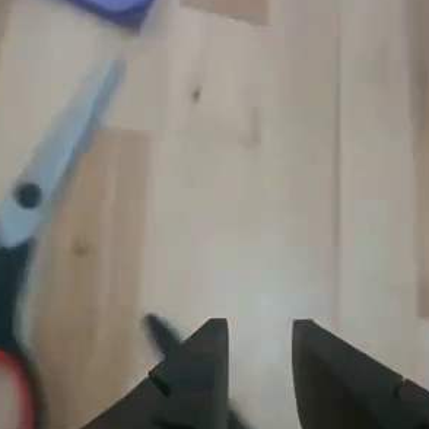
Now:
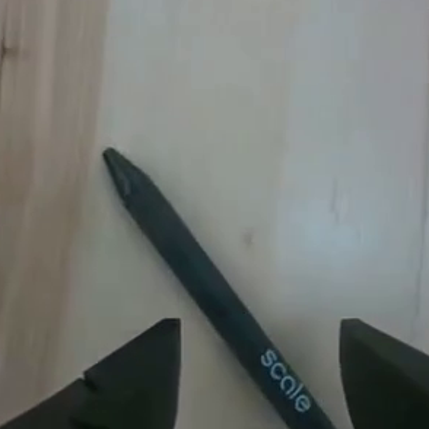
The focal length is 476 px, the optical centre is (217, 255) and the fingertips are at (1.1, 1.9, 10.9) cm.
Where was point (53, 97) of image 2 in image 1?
[111, 279]
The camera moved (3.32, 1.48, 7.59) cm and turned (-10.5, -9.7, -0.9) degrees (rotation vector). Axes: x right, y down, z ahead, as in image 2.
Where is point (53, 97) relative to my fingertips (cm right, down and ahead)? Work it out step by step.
Same point in image 1: (111, 279)
Lens distortion: small
Corrected for the turn = (111, 279) rotated by (10.5, 9.7, 0.9) degrees = (193, 191)
Disparity in x = 193 − 53 = 140 px
Pixels from centre = 193 − 217 = -24 px
Depth = (focal length × move right − pixels from centre × move ahead) / disparity = (476 × 3.32 − (-24) × 7.59) / 140 = (1580.32 − (-182.16)) / 140 = 1762.48 / 140 = 12.6 cm
Right of the camera = (x − centre x) × depth / focal length = (53 − 217) × 12.6 / 476 = -4.3 cm
Down from the camera = (y − centre y) × depth / focal length = (97 − 255) × 12.6 / 476 = -4.2 cm
From the fingertips = (right, down, depth) − fingertips = (-4.3, -4.2, 12.6) − (1.1, 1.9, 10.9) = (-5.4, -6.1, 1.7) cm
Would closing now pinch that exact spot? no
